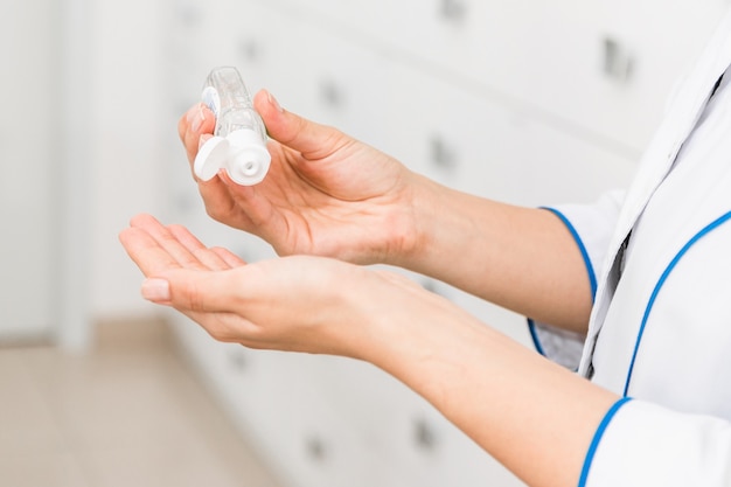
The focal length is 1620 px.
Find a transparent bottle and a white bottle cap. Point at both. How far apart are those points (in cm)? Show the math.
Transparent bottle: at (232, 132), depth ≈ 97.0 cm
White bottle cap: at (234, 158), depth ≈ 95.8 cm
Difference in the image plane ≈ 1.6 cm
Depth difference = 97.0 - 95.8 = 1.2 cm
Distance = √(difference in the image plane² + depth difference²) = √(1.6² + 1.2²) = 2.0 cm
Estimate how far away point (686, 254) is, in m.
0.852
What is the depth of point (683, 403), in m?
0.850
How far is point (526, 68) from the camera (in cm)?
127.1
